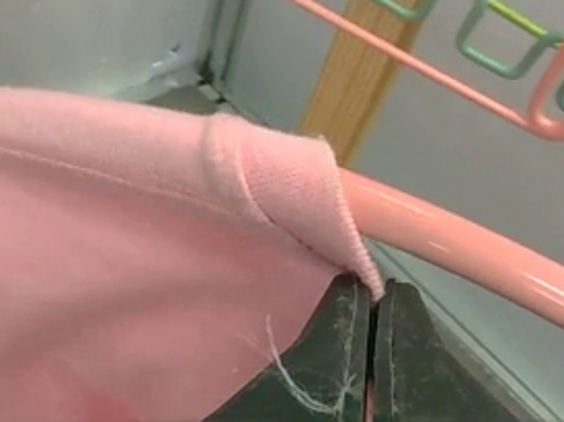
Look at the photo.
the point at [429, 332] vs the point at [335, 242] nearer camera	the point at [429, 332]
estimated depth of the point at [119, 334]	175 millimeters
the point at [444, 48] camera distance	642 millimeters
